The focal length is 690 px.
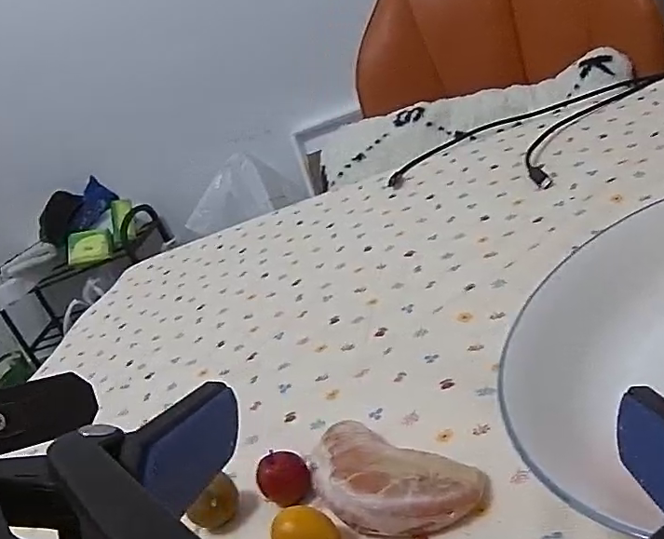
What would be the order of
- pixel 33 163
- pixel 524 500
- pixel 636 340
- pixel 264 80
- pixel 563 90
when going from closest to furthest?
pixel 524 500
pixel 636 340
pixel 563 90
pixel 264 80
pixel 33 163

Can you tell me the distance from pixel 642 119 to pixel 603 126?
3.3 centimetres

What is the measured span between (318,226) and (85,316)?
0.25m

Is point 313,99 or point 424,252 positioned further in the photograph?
point 313,99

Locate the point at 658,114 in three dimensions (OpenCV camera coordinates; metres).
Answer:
(0.248, -0.118, 0.480)

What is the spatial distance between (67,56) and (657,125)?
73.48 inches

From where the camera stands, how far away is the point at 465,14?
0.96m

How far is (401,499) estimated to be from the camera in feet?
0.81

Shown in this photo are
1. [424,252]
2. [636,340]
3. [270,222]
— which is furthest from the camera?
[270,222]

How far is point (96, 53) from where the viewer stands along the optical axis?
6.237 ft

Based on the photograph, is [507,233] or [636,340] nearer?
[636,340]

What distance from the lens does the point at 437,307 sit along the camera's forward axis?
1.267 feet

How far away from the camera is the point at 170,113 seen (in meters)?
1.95

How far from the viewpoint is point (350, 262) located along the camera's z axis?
49.1 cm

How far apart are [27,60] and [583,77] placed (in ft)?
5.75

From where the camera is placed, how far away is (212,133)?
77.22 inches

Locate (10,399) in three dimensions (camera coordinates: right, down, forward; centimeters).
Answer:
(-9.9, 4.0, 19.5)

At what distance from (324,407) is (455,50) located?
2.515 feet

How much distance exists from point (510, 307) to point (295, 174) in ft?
5.30

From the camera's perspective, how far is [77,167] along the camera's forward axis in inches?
82.20

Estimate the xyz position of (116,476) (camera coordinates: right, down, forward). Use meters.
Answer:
(-0.027, 0.026, 0.082)

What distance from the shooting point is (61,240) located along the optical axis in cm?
203.1
